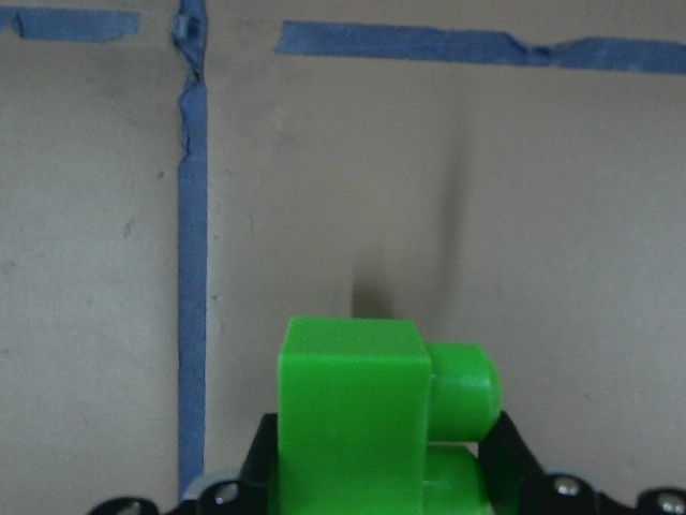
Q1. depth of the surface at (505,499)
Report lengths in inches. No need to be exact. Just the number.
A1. 5

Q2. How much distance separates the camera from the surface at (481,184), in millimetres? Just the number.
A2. 169

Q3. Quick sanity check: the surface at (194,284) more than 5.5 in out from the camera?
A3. Yes

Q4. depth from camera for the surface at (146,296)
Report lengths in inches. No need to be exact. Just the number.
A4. 7

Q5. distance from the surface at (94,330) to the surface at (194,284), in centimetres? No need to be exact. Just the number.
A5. 4

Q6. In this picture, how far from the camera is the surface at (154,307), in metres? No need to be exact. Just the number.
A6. 0.18

